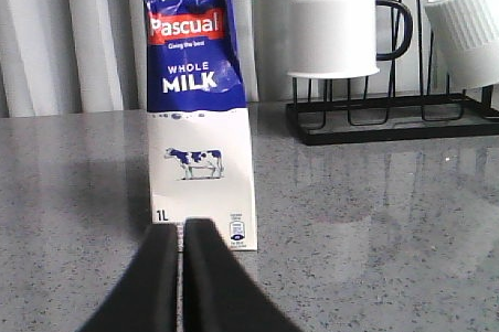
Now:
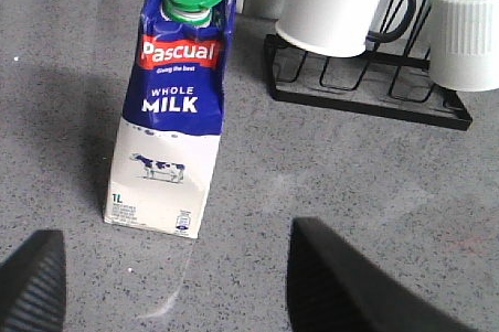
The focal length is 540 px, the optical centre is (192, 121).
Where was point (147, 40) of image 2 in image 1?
[153, 17]
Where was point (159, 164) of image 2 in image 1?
[195, 156]
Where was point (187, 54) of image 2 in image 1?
[193, 29]
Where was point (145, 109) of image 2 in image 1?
[166, 90]
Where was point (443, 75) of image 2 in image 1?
[467, 74]
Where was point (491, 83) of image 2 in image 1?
out of view
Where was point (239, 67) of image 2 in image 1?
[266, 132]
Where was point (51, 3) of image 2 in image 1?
[79, 124]
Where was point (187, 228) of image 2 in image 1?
[243, 237]
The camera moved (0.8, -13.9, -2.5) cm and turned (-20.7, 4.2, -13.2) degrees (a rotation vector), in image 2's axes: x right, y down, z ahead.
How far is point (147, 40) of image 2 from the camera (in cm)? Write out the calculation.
Match in image 1: (153, 17)
Lens distortion: small
With the camera's turn undone = (153, 17) rotated by (20.7, -4.2, 13.2) degrees = (158, -224)
Disparity in y = -224 - 40 = -264 px
Pixels from centre = -224 - 121 = -345 px
Depth = (focal length · move down - pixels from centre · move ahead) / disparity = (540 · (-13.9) - (-345) · (-2.5)) / (-264) = (-7506 - 862.5) / (-264) = -8368.5 / (-264) = 31.7 cm
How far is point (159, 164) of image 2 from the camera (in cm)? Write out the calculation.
Match in image 1: (195, 156)
Lens distortion: small
With the camera's turn undone = (195, 156) rotated by (20.7, -4.2, 13.2) degrees = (169, -47)
Disparity in y = -47 - 164 = -211 px
Pixels from centre = -47 - 121 = -168 px
Depth = (focal length · move down - pixels from centre · move ahead) / disparity = (540 · (-13.9) - (-168) · (-2.5)) / (-211) = (-7506 - 420) / (-211) = -7926 / (-211) = 37.6 cm
